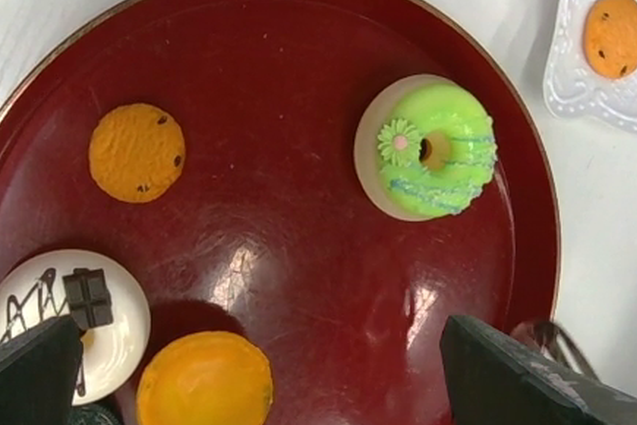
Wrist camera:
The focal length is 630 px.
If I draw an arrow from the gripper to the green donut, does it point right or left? Right
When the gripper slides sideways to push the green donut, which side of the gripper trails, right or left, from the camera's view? Left
